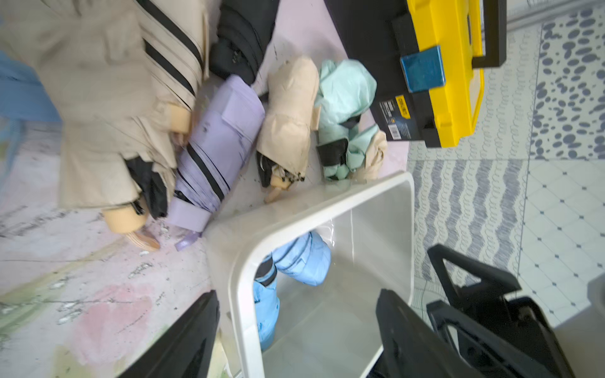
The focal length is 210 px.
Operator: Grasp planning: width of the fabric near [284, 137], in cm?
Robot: 6.0
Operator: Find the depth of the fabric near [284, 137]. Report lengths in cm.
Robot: 25.9
